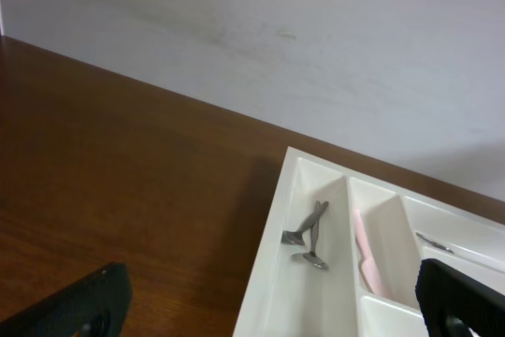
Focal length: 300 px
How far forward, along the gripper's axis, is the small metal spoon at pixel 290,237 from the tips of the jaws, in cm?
Approx. 21.3 cm.

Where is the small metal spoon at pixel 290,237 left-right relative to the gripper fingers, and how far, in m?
Should be 0.017 m to the right.

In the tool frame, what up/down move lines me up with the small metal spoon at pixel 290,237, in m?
Go 0.155 m down.

